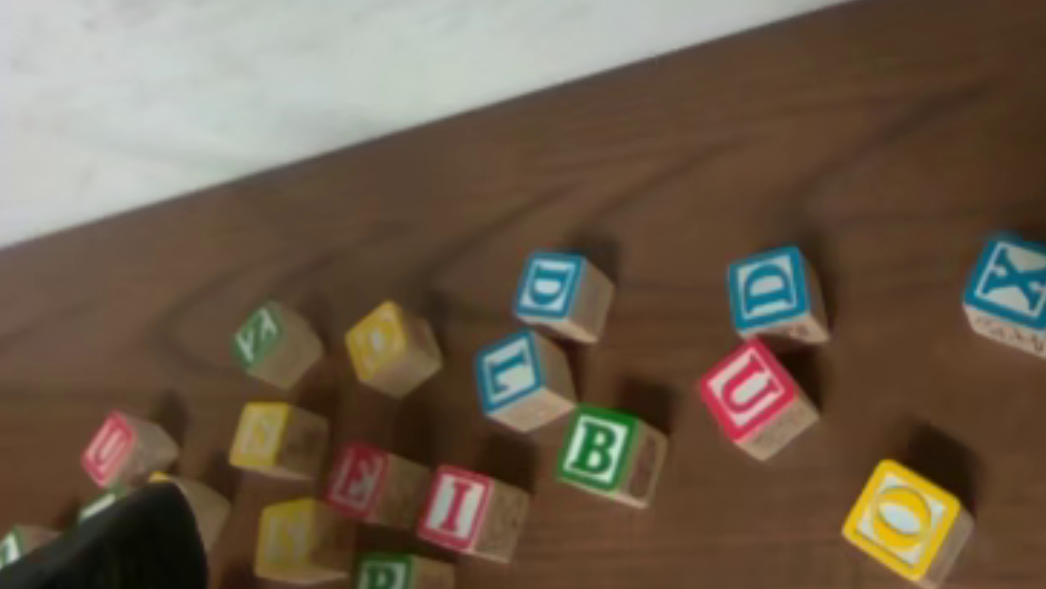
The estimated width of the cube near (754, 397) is 31 millimeters.
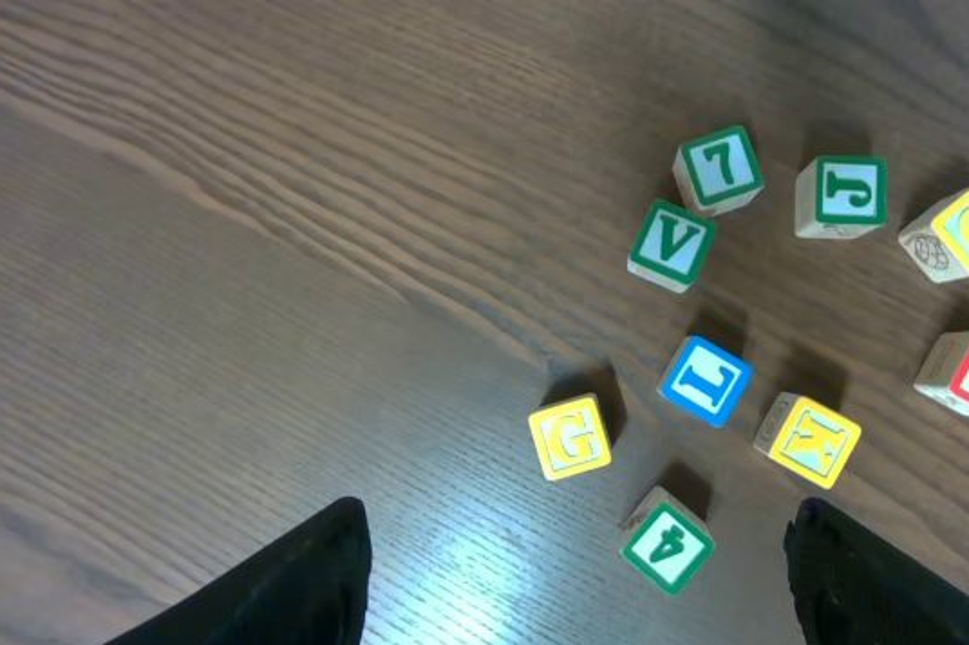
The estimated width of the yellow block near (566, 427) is 31 millimeters.
